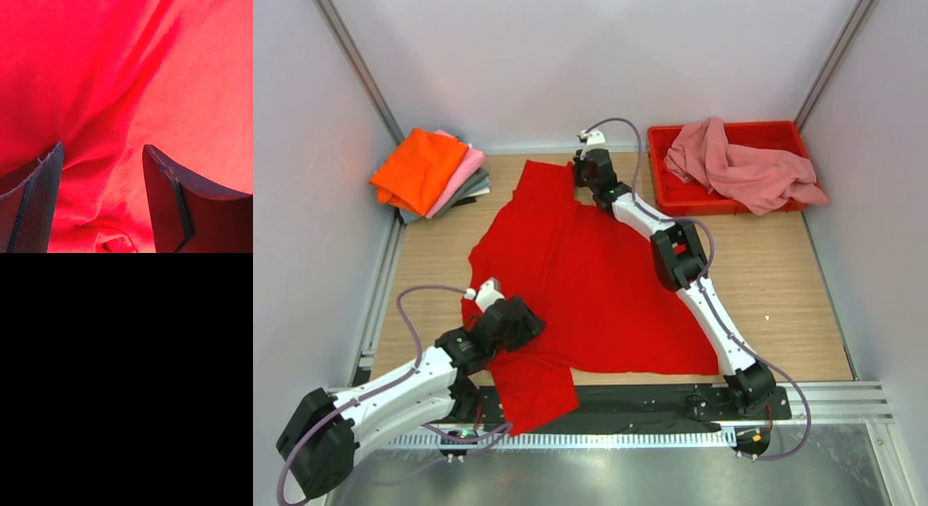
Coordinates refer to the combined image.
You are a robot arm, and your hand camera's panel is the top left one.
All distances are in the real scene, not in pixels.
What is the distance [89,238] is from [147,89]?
105 millimetres

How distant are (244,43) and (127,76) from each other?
13.1cm

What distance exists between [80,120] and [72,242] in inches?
2.96

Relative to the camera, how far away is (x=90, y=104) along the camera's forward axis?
14.2cm

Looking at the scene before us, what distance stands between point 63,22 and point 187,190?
98mm

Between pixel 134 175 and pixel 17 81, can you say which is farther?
pixel 134 175

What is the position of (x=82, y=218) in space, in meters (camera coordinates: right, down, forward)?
(-0.028, 0.059, 0.151)

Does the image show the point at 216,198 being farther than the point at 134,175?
No

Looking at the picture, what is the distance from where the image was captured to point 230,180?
0.923ft

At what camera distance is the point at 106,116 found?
0.495 feet

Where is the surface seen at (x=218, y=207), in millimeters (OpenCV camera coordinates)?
(21, 18, 55)

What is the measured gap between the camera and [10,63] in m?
0.107

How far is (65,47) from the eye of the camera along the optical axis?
12.2cm

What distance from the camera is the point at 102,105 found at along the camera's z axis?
0.486 feet

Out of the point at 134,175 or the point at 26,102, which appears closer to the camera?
the point at 26,102

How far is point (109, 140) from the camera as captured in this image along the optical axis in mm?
151

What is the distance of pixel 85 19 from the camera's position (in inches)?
4.89
